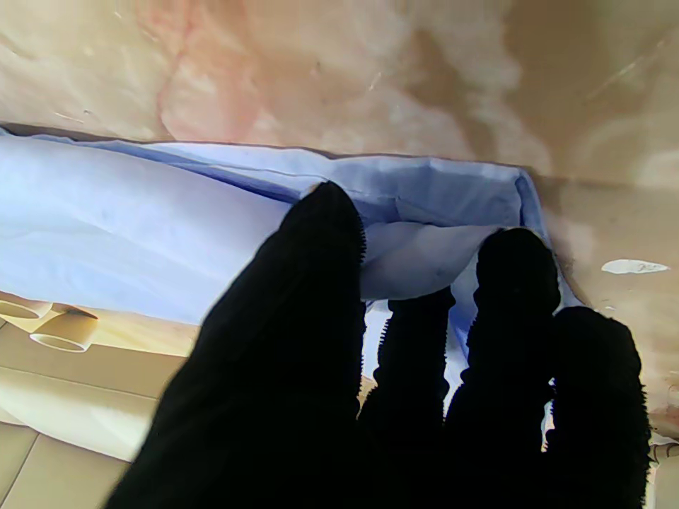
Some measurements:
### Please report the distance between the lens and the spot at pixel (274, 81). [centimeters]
Estimated at 11.2 cm.

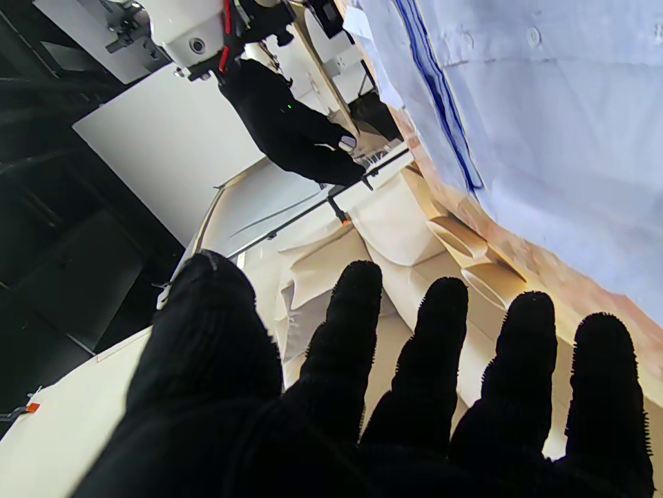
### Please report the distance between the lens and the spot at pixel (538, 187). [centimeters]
Estimated at 33.0 cm.

